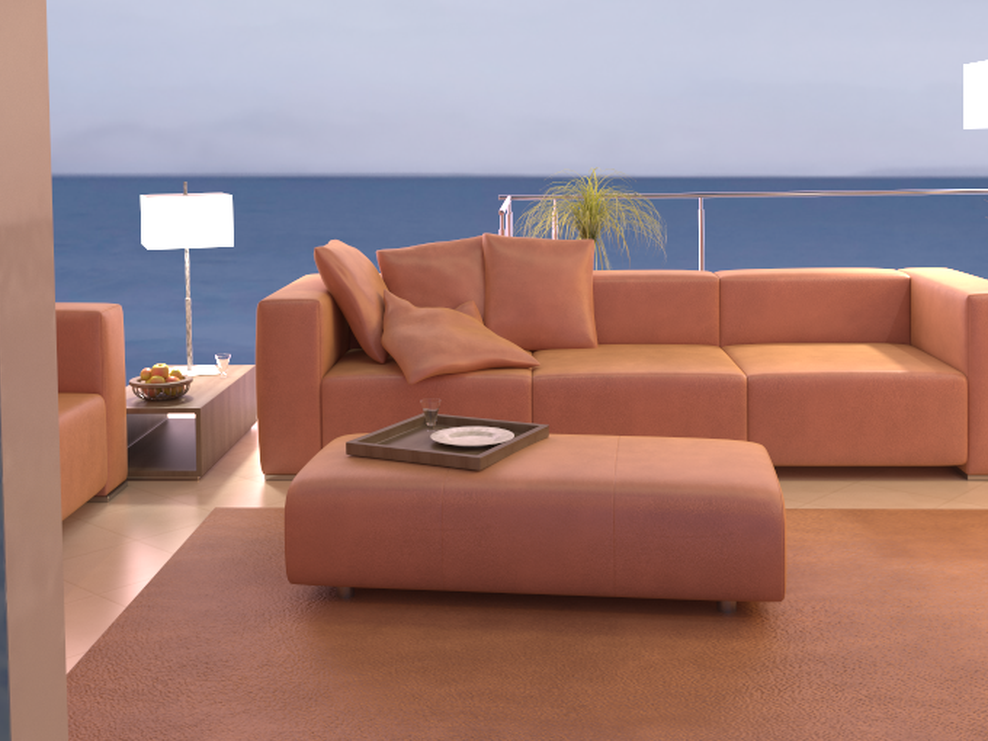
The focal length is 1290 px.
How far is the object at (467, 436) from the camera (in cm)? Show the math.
Opposite edges: (429, 436), (514, 436)
Physical span ≈ 24.2 cm
Apparent span = 514 - 429 = 85 px
Distance = focal length · physical span / apparent span = 1290 · 24.2 / 85 = 367.3 cm
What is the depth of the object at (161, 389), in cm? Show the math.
Opposite edges: (129, 387), (190, 386)
Physical span ≈ 23.3 cm
Apparent span = √((190 - 129)² + (387 - 386)²) = 61 px
Distance = focal length · physical span / apparent span = 1290 · 23.3 / 61 = 492.7 cm
